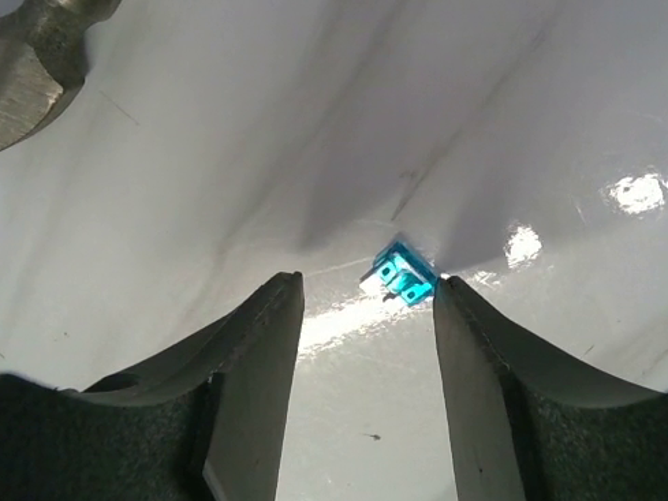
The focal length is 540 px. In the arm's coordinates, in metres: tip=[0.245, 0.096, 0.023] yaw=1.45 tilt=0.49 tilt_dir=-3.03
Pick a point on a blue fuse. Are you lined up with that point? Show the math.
Blue fuse: at (399, 266)
Where the gripper would land: (363, 267)
Gap right in the image ≈ 0.011 m
Gap up in the image ≈ 0.002 m
Image right, in the arm's axes = (cos(yaw), sin(yaw)) = (cos(1.45), sin(1.45)) = (0.121, 0.993)
Image up, in the arm's axes = (-sin(yaw), cos(yaw)) = (-0.993, 0.121)
Move = gap right * image right + gap up * image up = 0.011 * (0.121, 0.993) + 0.002 * (-0.993, 0.121) = (-0.001, 0.011) m
Target = tip + move = (0.245, 0.096) + (-0.001, 0.011) = (0.244, 0.107) m
Distance to move = sqrt((-0.001)^2 + 0.011^2) = 0.011 m
Lined up (within 0.02 m)? 0.011 < 0.02, so yes
